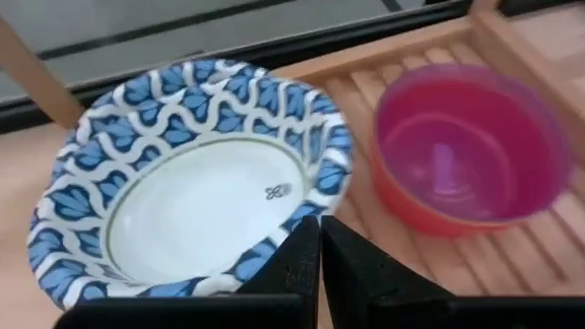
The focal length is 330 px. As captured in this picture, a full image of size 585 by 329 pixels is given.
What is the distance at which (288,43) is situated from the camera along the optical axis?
12.47 inches

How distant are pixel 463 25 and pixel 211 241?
1.011ft

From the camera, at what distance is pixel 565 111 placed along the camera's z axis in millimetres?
269

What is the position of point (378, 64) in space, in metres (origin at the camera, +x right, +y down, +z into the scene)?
(0.081, -0.095, 0.315)

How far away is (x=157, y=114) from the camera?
0.245 meters

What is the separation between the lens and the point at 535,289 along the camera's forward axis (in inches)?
8.30

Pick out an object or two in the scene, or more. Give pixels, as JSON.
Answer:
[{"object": "purple bowl", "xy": [457, 149]}]

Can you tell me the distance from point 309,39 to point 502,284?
25.6cm

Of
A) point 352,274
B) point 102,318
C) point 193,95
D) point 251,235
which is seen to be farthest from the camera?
point 193,95

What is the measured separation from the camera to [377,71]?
31.5 centimetres

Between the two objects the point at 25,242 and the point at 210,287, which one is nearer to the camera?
the point at 210,287

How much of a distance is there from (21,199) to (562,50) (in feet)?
1.668

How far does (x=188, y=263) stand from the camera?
0.208m

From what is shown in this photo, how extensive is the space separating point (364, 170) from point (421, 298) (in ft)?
0.687

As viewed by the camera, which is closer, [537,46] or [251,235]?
[251,235]

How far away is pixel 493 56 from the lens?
315 millimetres

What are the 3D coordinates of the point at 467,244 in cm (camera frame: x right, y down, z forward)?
(12.4, 5.6, 23.1)

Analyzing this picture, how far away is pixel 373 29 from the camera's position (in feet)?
1.068
